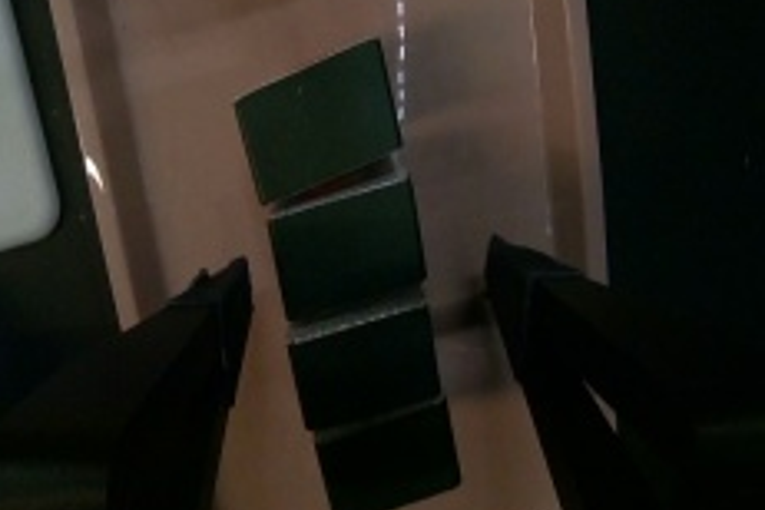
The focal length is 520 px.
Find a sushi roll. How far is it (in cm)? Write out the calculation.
Location: (349, 273)
Edges: (279, 270), (420, 234)
Apparent span = √((420 - 279)² + (270 - 234)²) = 146 px
Physical span ≈ 3.7 cm
Distance from the camera = focal length · physical span / apparent span = 520 · 3.7 / 146 = 13.2 cm
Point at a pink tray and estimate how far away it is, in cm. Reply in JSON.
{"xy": [144, 24], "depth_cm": 15.9}
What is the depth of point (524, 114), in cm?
16.7
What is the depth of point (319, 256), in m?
0.14
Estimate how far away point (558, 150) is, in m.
0.17
